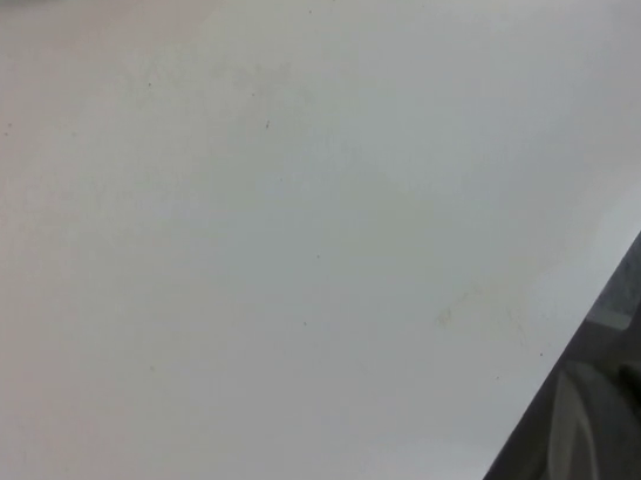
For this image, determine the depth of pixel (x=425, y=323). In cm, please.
Pixel (x=425, y=323) is at a depth of 33.8 cm.
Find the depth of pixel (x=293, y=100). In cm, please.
Pixel (x=293, y=100) is at a depth of 33.5 cm.
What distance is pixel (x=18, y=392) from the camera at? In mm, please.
Along the camera's viewing axis, pixel (x=18, y=392) is 289 mm out.
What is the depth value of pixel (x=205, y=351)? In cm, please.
From where the picture was taken, pixel (x=205, y=351) is about 31.0 cm away.
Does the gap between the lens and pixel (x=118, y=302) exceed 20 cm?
yes
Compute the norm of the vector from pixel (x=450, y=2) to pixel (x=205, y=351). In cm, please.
The actual distance between pixel (x=450, y=2) and pixel (x=205, y=351) is close to 21.6 cm.
